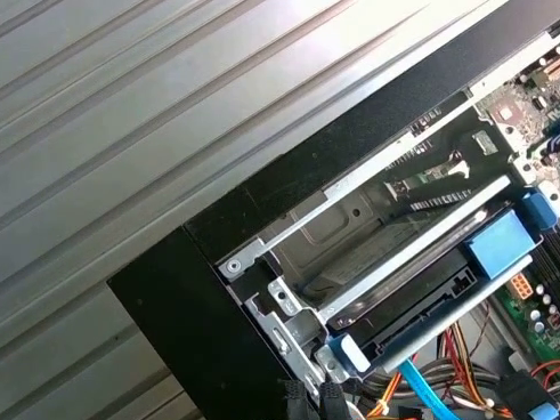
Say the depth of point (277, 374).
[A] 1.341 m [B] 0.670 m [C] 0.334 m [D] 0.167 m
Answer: [D]
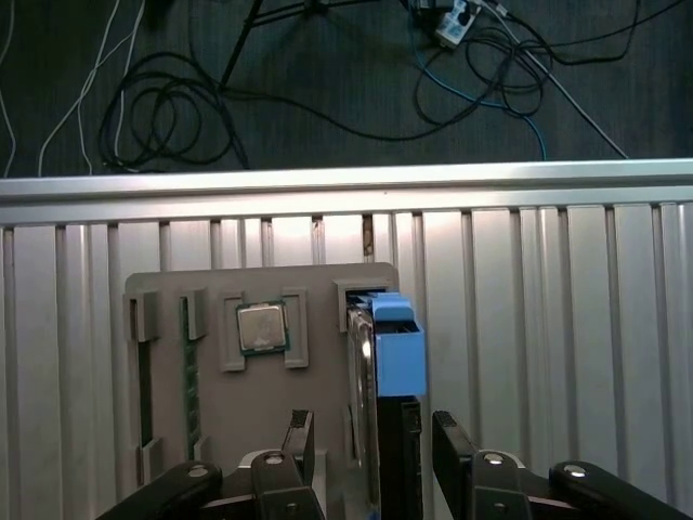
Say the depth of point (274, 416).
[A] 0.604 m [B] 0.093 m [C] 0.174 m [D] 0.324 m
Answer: [D]
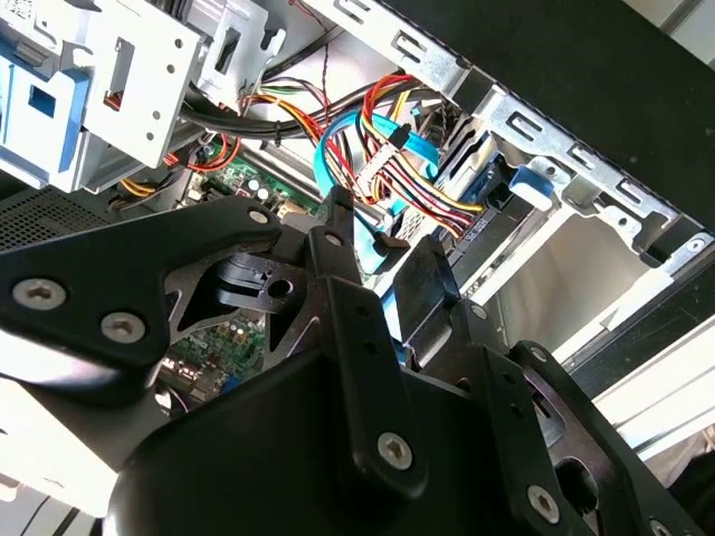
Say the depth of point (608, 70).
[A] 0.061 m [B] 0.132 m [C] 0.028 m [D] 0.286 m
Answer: [B]
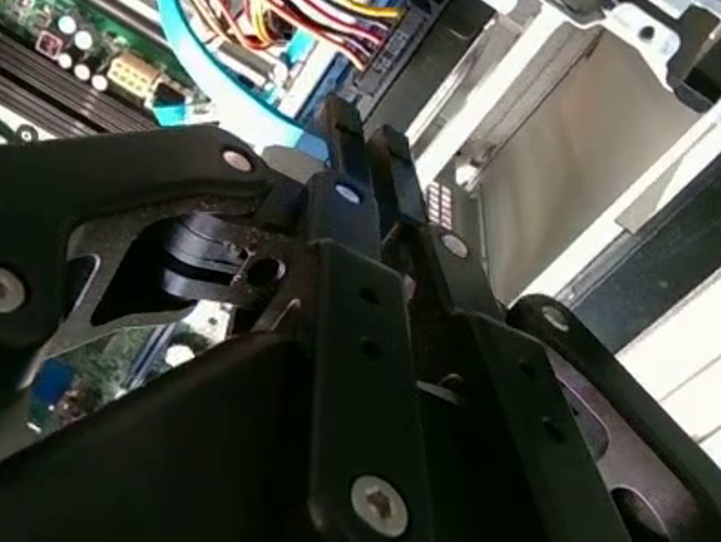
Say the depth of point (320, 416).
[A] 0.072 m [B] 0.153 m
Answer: [A]
